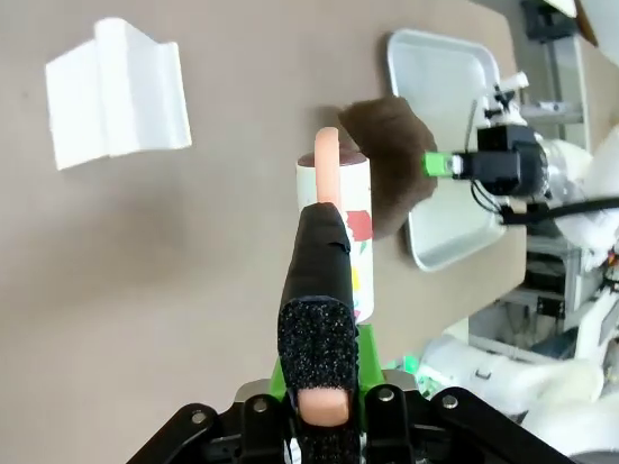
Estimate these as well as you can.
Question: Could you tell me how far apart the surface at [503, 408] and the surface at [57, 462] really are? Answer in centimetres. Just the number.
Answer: 79.7

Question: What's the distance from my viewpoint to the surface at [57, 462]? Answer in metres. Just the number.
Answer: 0.336

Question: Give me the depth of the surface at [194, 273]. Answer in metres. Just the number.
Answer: 0.424

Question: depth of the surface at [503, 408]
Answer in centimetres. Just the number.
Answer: 72.3

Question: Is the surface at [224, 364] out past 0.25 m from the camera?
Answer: Yes

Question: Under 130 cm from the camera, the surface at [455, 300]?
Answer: Yes

